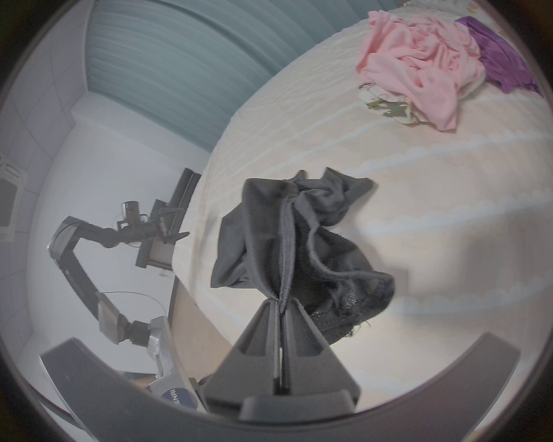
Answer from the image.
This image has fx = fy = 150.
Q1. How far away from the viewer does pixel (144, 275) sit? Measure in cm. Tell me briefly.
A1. 180 cm from the camera.

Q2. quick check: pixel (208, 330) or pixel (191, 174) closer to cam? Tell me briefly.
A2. Pixel (208, 330), I think.

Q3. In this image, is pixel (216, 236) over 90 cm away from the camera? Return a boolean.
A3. false

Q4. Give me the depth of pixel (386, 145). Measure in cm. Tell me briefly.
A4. 15 cm from the camera.

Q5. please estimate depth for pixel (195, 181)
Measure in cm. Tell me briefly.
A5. Close to 220 cm.

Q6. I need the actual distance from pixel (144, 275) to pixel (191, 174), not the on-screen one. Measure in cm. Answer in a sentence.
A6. I get 179 cm.

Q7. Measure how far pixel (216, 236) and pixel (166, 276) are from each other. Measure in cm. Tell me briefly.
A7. approx 245 cm

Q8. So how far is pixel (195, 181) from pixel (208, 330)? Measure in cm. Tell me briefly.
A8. Around 210 cm, point to point.

